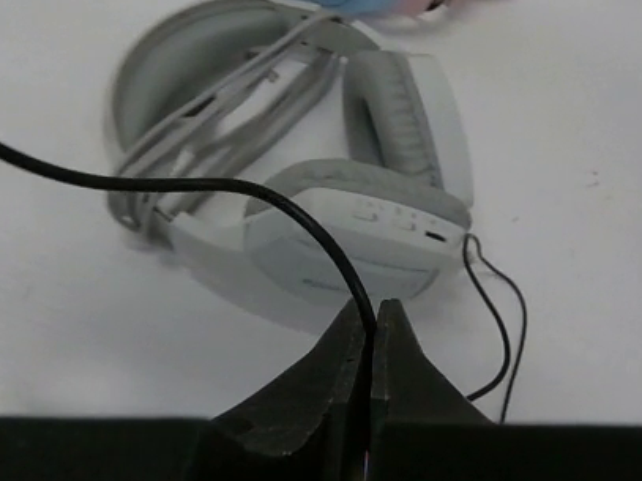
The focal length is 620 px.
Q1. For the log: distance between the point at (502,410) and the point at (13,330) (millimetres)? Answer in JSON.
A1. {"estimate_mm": 267}

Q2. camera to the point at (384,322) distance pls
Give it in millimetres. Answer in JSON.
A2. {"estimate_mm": 124}

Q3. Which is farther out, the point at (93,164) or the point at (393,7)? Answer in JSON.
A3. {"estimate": "point at (393,7)"}

